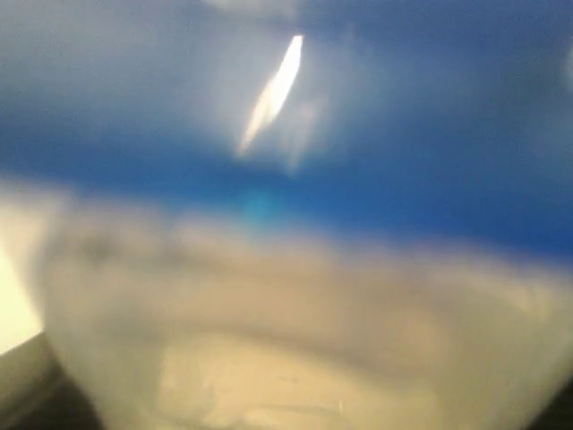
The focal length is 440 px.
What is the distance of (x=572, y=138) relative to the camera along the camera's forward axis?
265 millimetres
